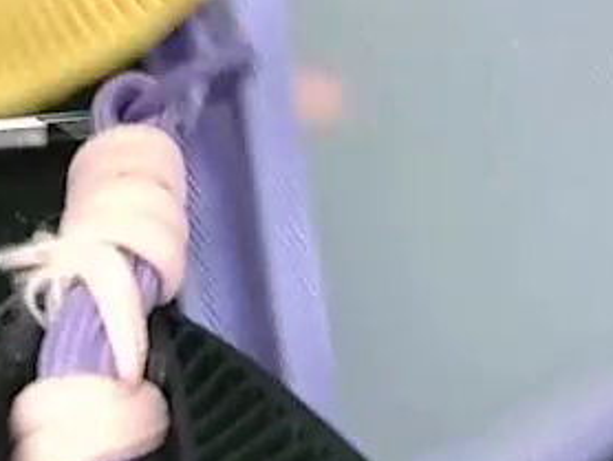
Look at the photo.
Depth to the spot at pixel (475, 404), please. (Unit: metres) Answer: In camera coordinates, the spot at pixel (475, 404) has a depth of 0.271 m.
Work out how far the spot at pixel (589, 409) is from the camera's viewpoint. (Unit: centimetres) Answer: The spot at pixel (589, 409) appears at a camera distance of 29.5 cm.
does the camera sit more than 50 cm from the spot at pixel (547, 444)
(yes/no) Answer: No.
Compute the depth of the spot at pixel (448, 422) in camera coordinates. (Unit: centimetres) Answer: The depth of the spot at pixel (448, 422) is 26.5 cm.
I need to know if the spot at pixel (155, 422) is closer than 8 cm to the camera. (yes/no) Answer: No.
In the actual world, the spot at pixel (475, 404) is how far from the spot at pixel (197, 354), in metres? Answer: In the real scene, the spot at pixel (475, 404) and the spot at pixel (197, 354) are separated by 0.169 m, point to point.
